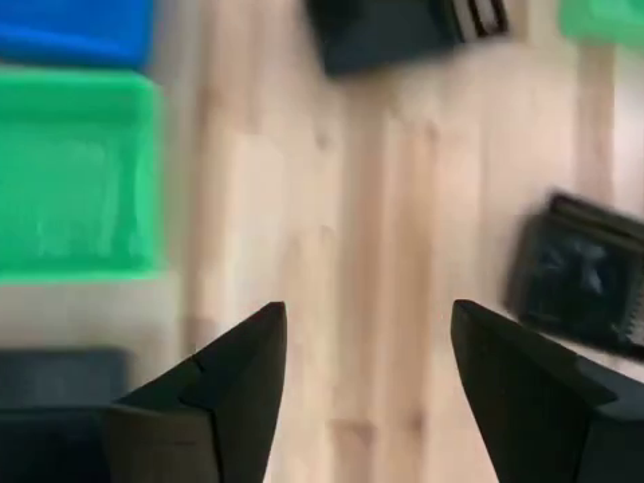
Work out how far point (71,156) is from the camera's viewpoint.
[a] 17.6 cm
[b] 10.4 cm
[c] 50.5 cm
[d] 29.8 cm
d
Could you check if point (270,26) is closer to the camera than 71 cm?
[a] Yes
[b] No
a
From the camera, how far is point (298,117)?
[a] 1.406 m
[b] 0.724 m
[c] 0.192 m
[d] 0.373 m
d
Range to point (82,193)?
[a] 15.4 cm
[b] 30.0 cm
b
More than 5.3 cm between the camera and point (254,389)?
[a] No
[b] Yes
b
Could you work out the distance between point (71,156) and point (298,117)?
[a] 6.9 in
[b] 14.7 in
a
